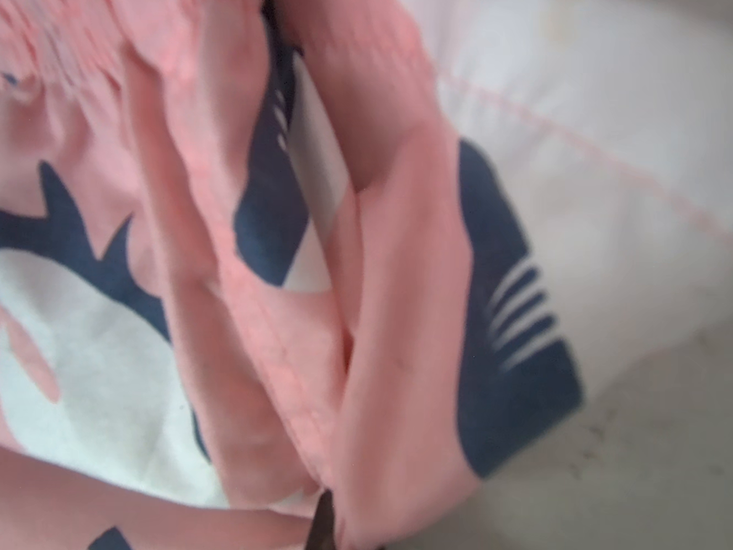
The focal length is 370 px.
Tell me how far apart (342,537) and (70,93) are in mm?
106

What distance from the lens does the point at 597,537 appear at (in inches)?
3.04

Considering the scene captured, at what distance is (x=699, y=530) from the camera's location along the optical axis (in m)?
0.07

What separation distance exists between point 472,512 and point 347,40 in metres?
0.10

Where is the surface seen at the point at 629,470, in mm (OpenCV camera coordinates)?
(51, 36, 74)

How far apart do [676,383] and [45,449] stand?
14.5 centimetres

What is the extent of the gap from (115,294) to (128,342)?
0.01 meters

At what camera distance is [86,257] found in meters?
0.08

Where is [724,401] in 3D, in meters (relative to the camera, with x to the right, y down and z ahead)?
(0.062, 0.021, 0.068)

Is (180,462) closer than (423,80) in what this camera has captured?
No

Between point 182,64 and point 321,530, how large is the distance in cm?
8.8

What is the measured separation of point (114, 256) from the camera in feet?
0.27

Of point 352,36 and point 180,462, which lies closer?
point 352,36

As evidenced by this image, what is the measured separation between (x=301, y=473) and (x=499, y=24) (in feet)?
0.32

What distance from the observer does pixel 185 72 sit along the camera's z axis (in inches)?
2.56

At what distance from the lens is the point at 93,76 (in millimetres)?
76

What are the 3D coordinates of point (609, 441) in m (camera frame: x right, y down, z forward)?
(0.048, 0.031, 0.075)

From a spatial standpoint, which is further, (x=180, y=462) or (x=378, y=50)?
(x=180, y=462)

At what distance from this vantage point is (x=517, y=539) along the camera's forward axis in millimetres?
83

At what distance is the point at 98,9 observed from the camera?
70 millimetres

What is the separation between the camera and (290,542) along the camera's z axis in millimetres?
97
